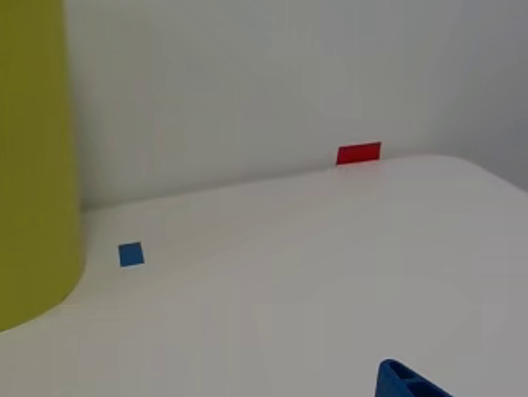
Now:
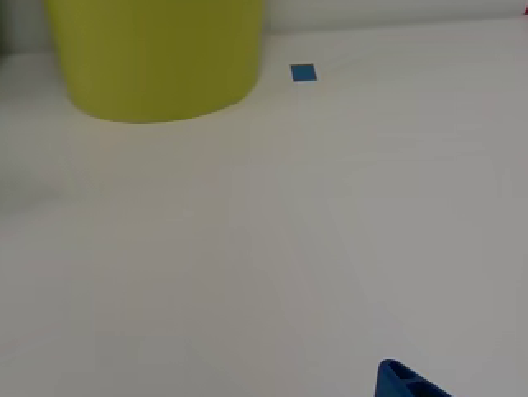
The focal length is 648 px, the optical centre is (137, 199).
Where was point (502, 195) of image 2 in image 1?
[329, 394]
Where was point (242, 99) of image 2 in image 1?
[70, 294]
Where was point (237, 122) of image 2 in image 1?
[64, 327]
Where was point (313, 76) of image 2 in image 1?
[140, 258]
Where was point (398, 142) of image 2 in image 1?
[227, 336]
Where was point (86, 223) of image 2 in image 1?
out of view
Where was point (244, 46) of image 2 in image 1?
[63, 243]
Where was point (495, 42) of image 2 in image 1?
[311, 199]
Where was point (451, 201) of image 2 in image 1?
out of view
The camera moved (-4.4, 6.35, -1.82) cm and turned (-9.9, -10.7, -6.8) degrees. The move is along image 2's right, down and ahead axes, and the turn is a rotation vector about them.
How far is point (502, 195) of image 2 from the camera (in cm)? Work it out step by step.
In image 1: (329, 394)
Lens distortion: small
Corrected for the turn = (329, 394) rotated by (9.9, 10.7, 6.8) degrees = (439, 315)
Shift in y = 315 - 195 = 120 px
Pixels from centre = 315 - 199 = 116 px
Depth = (focal length * move down - pixels from centre * move ahead) / shift = (648 * 6.35 - 116 * (-1.82)) / 120 = (4114.8 - (-211.12)) / 120 = 4325.92 / 120 = 36.0 cm
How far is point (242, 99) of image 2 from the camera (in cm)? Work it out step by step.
In image 1: (70, 294)
Lens distortion: small
Corrected for the turn = (70, 294) rotated by (9.9, 10.7, 6.8) degrees = (187, 180)
Shift in y = 180 - 99 = 81 px
Pixels from centre = 180 - 199 = -19 px
Depth = (focal length * move down - pixels from centre * move ahead) / shift = (648 * 6.35 - (-19) * (-1.82)) / 81 = (4114.8 - 34.58) / 81 = 4080.22 / 81 = 50.4 cm
